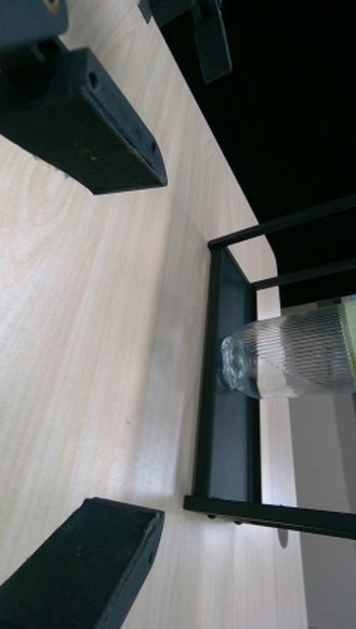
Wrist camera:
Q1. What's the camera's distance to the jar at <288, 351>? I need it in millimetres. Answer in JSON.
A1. {"value_mm": 285}

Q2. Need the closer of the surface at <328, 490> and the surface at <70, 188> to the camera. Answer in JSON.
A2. {"value": "surface at <70, 188>"}

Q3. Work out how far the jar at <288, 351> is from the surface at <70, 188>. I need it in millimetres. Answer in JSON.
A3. {"value_mm": 219}

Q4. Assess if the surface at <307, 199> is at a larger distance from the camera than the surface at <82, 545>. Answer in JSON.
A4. {"value": true}

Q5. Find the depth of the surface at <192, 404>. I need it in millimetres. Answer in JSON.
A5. {"value_mm": 296}

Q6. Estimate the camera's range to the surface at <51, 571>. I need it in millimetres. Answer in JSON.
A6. {"value_mm": 64}

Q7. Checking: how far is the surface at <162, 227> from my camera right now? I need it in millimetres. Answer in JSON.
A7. {"value_mm": 322}

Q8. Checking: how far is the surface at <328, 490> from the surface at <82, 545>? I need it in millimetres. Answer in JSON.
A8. {"value_mm": 1697}

